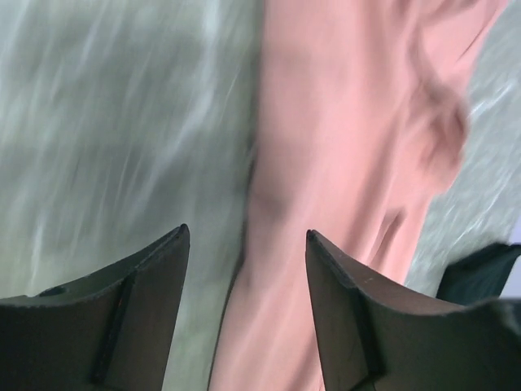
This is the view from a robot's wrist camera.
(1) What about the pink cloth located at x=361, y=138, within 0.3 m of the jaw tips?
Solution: yes
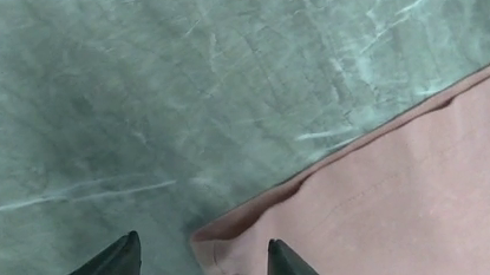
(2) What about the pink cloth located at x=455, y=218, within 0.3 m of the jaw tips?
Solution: yes
